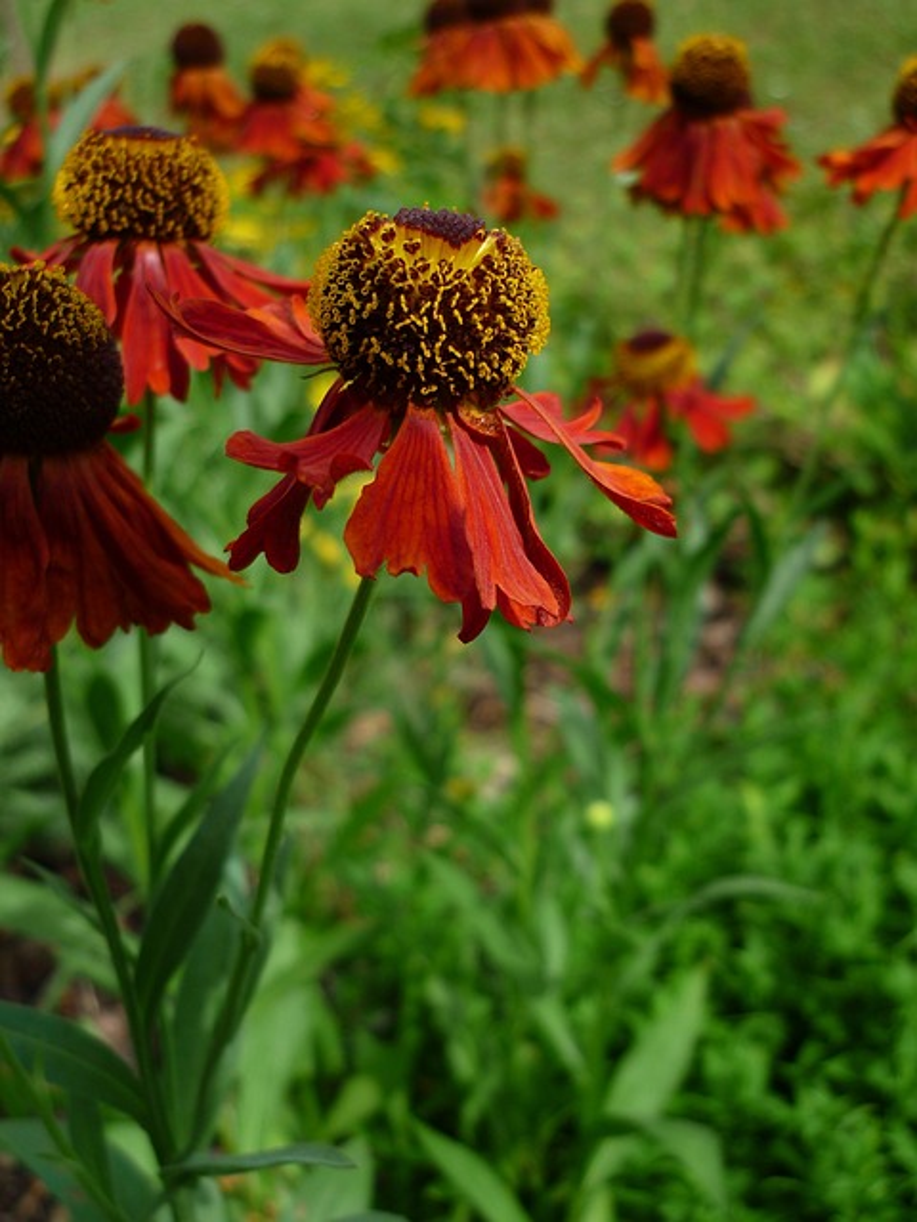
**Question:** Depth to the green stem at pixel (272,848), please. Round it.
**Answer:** about 0.17 m

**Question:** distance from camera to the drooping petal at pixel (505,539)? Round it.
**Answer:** about 0.17 m

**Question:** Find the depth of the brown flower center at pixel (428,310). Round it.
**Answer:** about 0.17 m

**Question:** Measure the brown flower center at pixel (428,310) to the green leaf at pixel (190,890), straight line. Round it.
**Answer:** about 0.06 m

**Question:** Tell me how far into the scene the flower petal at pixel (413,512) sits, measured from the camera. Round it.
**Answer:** about 0.16 m

